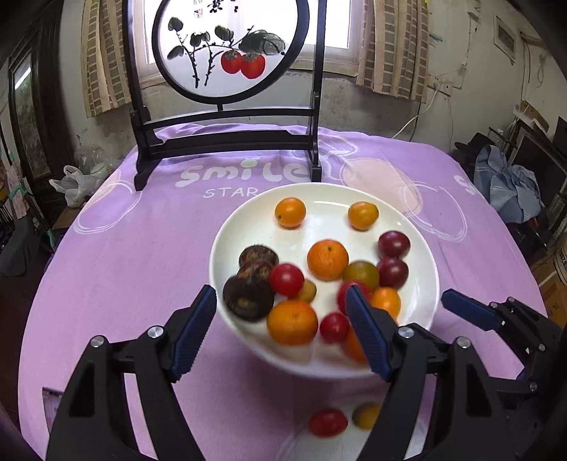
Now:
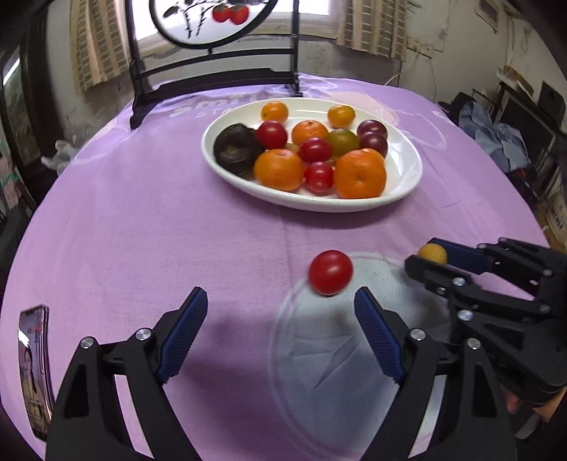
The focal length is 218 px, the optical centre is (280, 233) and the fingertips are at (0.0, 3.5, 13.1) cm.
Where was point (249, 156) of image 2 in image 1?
[262, 310]
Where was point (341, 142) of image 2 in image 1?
[360, 280]
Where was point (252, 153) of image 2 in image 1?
[265, 306]
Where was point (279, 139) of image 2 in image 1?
[294, 287]
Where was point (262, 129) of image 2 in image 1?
[276, 275]
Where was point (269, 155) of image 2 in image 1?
[283, 315]
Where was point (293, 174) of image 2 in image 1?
[307, 332]
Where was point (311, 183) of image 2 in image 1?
[326, 333]
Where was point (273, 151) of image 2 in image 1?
[287, 309]
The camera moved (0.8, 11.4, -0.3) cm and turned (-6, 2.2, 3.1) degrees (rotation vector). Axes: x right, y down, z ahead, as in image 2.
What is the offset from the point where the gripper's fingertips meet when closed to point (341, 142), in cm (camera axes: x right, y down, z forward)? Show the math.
Same point in image 1: (360, 280)
Lens distortion: too large to triangulate
Depth ≈ 20.3 cm
Right of the camera ≈ 6.3 cm
Down from the camera ≈ -9.3 cm
From the fingertips = (right, down, depth) − fingertips = (6.3, -9.3, 20.3) − (0.0, 3.5, 13.1) = (6.3, -12.8, 7.2) cm
Between the fingers? no
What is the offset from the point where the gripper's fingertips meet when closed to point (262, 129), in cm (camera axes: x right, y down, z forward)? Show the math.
Same point in image 1: (276, 275)
Lens distortion: too large to triangulate
Depth ≈ 18.6 cm
Right of the camera ≈ -1.7 cm
Down from the camera ≈ -9.7 cm
From the fingertips = (right, down, depth) − fingertips = (-1.7, -9.7, 18.6) − (0.0, 3.5, 13.1) = (-1.7, -13.2, 5.5) cm
Between the fingers? no
